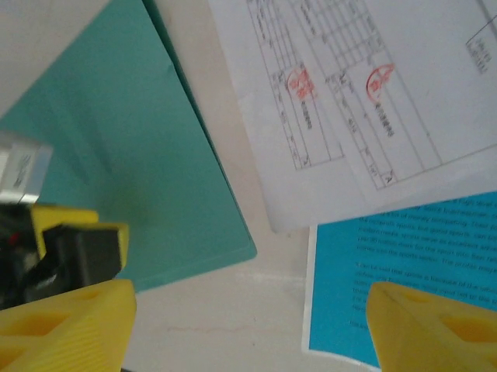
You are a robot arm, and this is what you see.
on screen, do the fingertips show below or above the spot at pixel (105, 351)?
above
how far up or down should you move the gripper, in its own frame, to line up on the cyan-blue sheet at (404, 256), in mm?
down 55 millimeters
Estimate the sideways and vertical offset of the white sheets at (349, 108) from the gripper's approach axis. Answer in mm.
right 63 millimeters / up 29 millimeters
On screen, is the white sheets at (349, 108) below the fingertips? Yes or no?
no
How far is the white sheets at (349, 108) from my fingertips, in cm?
14.6 centimeters
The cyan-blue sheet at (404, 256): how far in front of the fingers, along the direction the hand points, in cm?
8.5 centimeters
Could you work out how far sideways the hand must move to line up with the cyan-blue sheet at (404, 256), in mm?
right 98 millimeters
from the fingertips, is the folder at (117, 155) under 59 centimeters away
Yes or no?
yes
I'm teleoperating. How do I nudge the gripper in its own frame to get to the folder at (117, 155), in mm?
left 130 millimeters / down 35 millimeters / forward 210 millimeters
